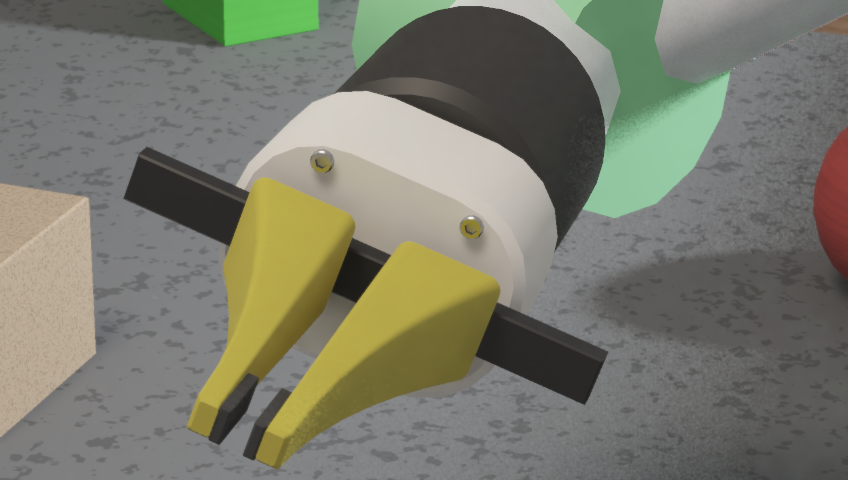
Q: whats closer to the camera the point at x=602, y=415 or the point at x=565, y=150
A: the point at x=565, y=150
Q: whats closer to the camera the point at x=263, y=474 or the point at x=140, y=185
A: the point at x=140, y=185
Q: Given 200 centimetres, is the point at x=779, y=272 nearer the camera than that? Yes or no?
A: yes
Q: The point at x=95, y=238 closer than 84 centimetres to the lens? Yes or no?
A: no
